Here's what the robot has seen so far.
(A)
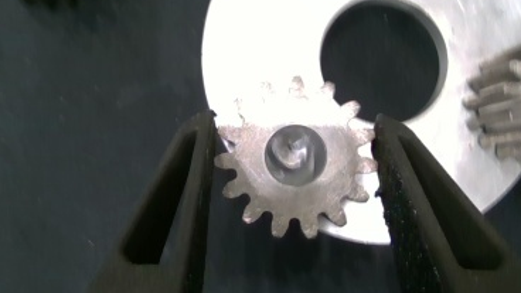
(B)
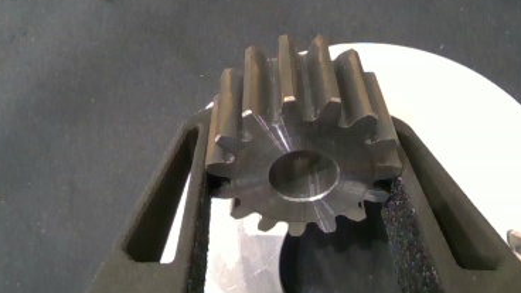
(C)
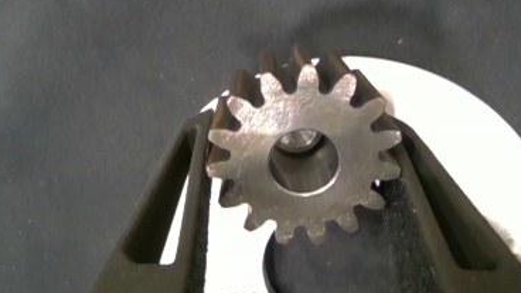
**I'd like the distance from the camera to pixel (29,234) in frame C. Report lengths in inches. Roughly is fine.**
6 inches

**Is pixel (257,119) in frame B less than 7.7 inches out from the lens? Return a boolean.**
true

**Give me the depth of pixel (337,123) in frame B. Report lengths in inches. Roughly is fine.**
4 inches

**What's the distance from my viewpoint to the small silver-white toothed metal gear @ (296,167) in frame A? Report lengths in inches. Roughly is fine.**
5 inches

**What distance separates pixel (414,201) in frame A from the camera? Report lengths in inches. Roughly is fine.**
4 inches

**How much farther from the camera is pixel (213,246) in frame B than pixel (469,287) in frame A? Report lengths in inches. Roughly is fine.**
3 inches

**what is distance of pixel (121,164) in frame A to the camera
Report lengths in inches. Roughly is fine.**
7 inches

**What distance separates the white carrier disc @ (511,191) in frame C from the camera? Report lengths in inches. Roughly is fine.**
6 inches

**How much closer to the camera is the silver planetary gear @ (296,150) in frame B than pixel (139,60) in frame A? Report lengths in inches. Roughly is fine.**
3 inches

